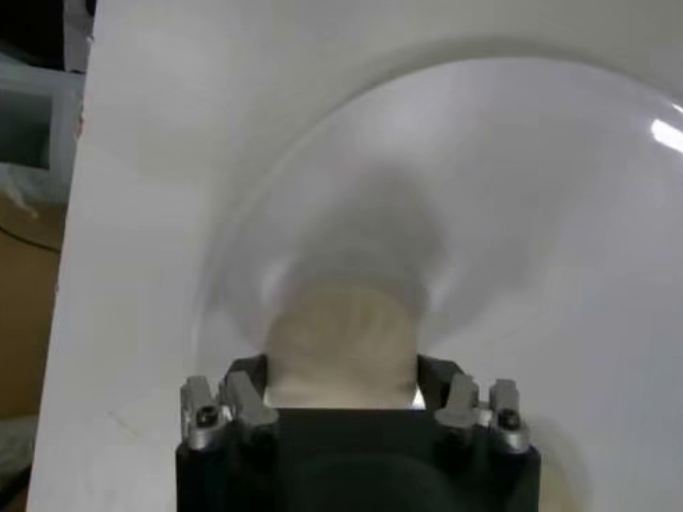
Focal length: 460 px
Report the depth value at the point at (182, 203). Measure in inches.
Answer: 9.8 in
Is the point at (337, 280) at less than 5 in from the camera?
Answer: No
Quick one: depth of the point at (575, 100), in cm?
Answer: 23.1 cm
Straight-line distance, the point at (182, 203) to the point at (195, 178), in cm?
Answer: 1.6 cm
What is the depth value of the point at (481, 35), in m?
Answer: 0.252 m
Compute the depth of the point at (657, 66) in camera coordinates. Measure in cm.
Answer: 25.4 cm
